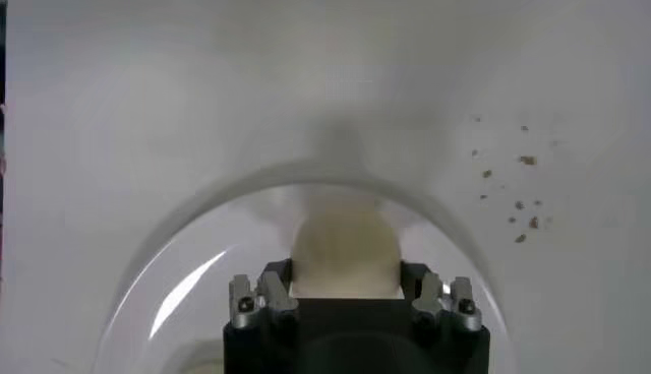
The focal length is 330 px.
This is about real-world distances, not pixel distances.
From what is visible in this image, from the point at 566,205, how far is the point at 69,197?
1.473 feet

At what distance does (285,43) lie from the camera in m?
0.31

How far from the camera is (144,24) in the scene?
0.994ft

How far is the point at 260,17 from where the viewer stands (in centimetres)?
30.9

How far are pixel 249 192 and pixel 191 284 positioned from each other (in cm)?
8.9

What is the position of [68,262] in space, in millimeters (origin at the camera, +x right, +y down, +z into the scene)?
(-219, 62, 277)

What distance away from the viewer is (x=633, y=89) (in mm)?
332

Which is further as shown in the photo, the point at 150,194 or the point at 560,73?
the point at 560,73

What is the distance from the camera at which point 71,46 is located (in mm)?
297

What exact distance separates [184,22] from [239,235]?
203 mm

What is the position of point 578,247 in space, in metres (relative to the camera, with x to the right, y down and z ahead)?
(0.235, 0.056, 0.311)

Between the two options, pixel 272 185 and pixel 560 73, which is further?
pixel 560 73

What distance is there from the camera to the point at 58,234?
279 mm

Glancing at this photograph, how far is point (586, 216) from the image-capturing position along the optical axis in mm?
315

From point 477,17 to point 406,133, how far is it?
0.462 feet

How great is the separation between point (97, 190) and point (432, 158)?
0.979 feet

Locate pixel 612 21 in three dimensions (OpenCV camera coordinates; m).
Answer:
(0.289, -0.170, 0.338)

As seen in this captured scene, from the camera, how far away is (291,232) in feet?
0.93

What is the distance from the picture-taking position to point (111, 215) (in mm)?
283

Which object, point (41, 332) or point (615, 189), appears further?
point (615, 189)

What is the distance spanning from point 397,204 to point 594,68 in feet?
0.81
